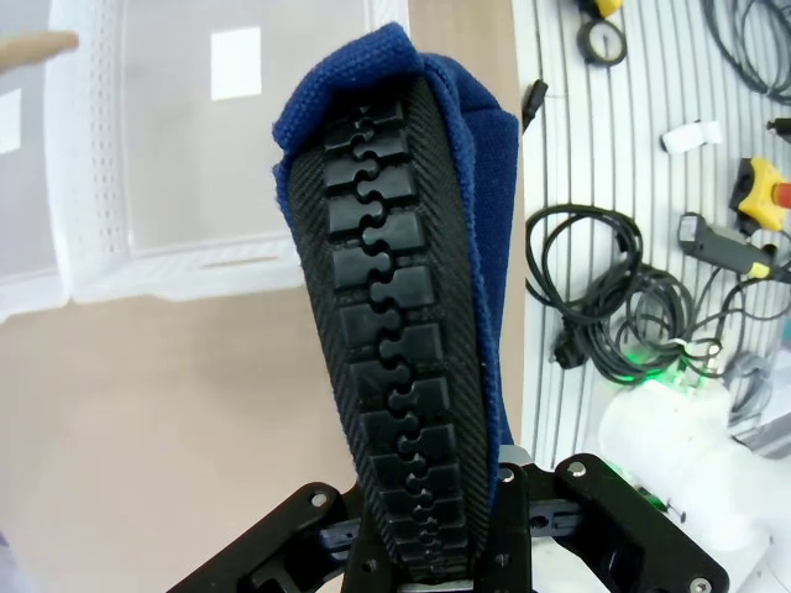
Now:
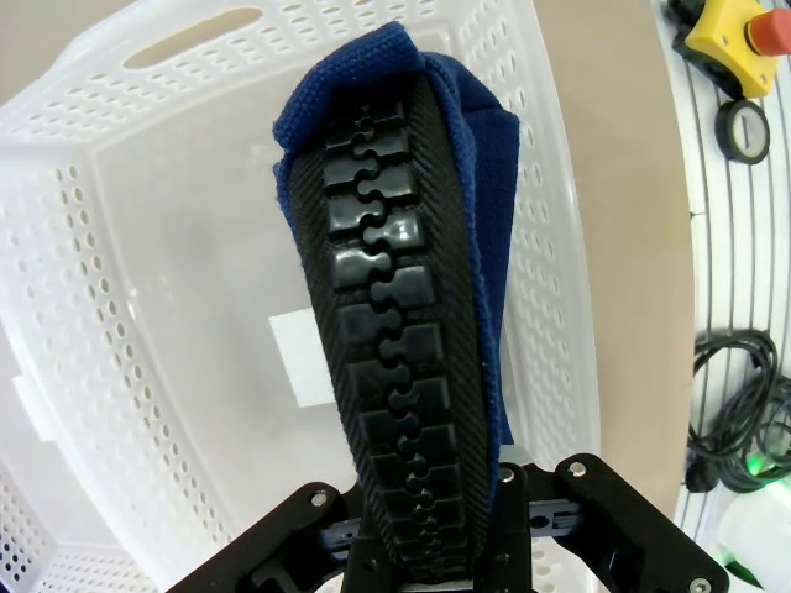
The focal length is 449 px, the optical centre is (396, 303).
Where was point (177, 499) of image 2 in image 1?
[95, 159]
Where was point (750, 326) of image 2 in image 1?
[614, 209]
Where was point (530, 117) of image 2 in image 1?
out of view
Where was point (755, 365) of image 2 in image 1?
[622, 248]
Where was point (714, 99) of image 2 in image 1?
[578, 18]
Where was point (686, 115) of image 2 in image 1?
[551, 26]
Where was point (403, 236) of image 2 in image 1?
moved
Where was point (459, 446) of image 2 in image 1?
on the gripper
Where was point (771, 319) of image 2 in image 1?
[636, 209]
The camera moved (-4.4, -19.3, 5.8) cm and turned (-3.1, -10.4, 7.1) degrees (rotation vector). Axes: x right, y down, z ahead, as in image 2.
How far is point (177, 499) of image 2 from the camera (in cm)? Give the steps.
Match in image 1: (95, 159)
Lens distortion: too large to triangulate
Depth by eye ≈ 20.8 cm
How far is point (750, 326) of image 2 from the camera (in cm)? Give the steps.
Match in image 1: (614, 209)
Lens distortion: too large to triangulate
Depth by eye ≈ 35.6 cm
